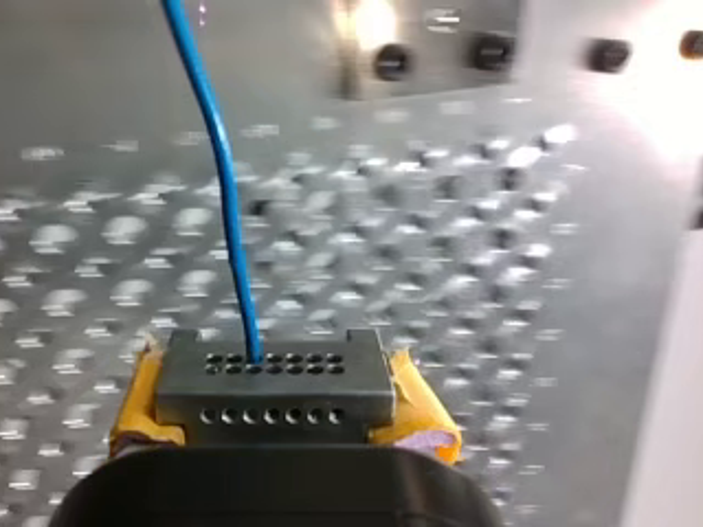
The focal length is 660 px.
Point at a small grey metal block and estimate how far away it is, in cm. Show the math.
Position in the image: (315, 396)
Edges: (157, 386), (392, 386)
Size in pixels = 392 - 157 = 235 px
True size: about 4.0 cm
Distance from the camera = focal length * true size / size in pixels = 660 * 4.0 / 235 = 11.2 cm
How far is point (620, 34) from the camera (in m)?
0.20
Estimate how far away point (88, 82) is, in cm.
17.6
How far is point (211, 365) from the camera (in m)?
0.12
